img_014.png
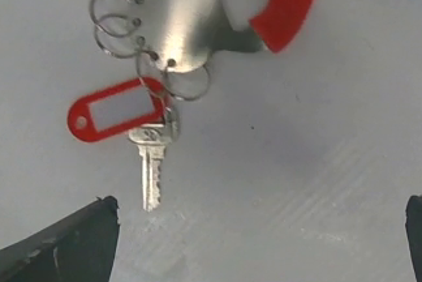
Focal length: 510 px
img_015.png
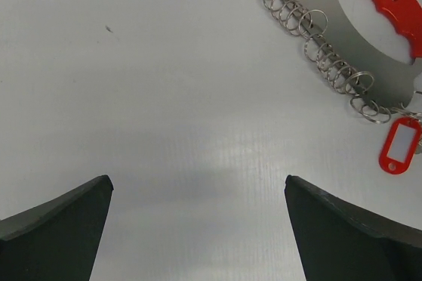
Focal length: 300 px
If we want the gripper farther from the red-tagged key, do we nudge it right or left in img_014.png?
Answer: Right
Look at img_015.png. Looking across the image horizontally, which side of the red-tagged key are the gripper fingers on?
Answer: Left
